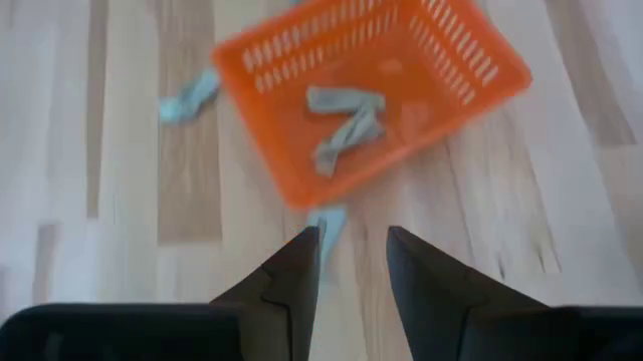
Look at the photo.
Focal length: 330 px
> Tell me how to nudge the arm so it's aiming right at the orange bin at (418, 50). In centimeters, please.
6.0cm right, 6.3cm up.
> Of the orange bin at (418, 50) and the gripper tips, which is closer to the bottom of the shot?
The gripper tips.
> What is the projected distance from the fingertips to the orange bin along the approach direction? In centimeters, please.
16.6cm.
